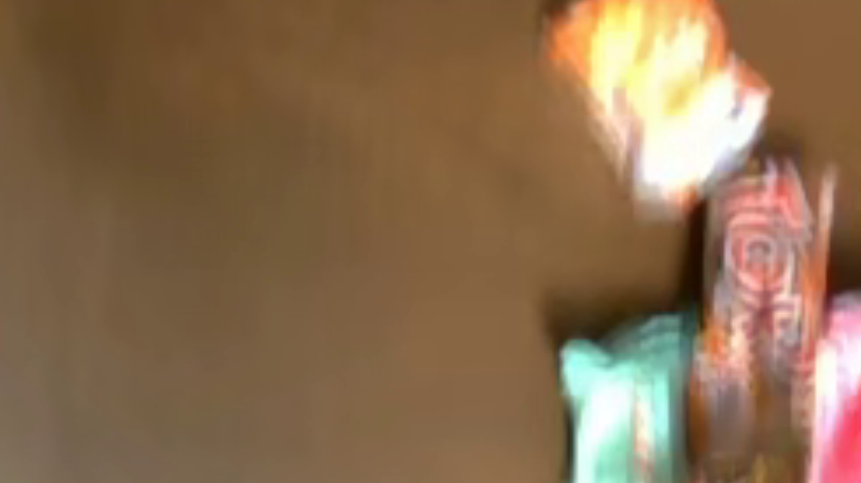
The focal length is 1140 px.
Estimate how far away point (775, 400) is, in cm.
36.8
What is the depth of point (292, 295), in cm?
37.6
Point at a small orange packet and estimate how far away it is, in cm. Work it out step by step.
Position in the image: (638, 40)
Endpoints: (597, 118), (725, 40)
Apparent span = sqrt((725 - 597)^2 + (118 - 40)^2) = 150 px
Physical span ≈ 5.1 cm
Depth = focal length * physical span / apparent span = 1140 * 5.1 / 150 = 38.8 cm
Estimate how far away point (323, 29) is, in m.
0.38
